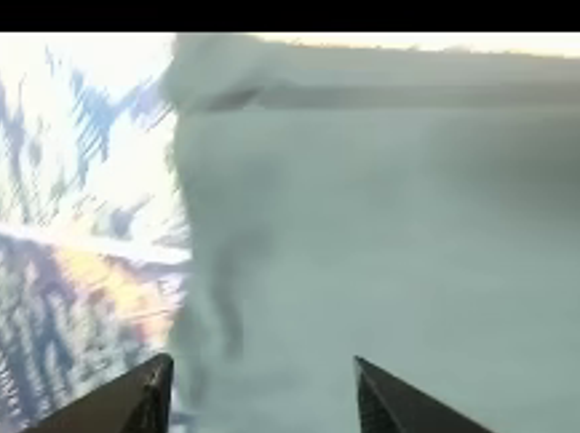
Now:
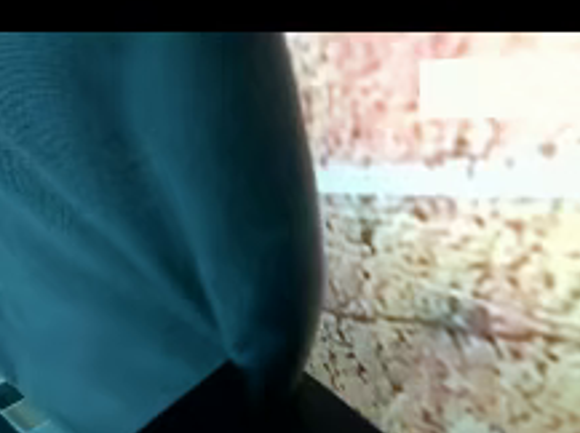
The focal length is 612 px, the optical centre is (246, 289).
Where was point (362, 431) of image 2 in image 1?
on the gripper
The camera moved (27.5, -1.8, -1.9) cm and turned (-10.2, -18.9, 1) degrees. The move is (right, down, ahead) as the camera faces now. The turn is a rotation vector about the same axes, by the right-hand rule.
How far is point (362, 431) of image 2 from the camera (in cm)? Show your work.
Same point in image 1: it moves with the camera, so can't triangulate
Estimated depth ≈ 11.6 cm
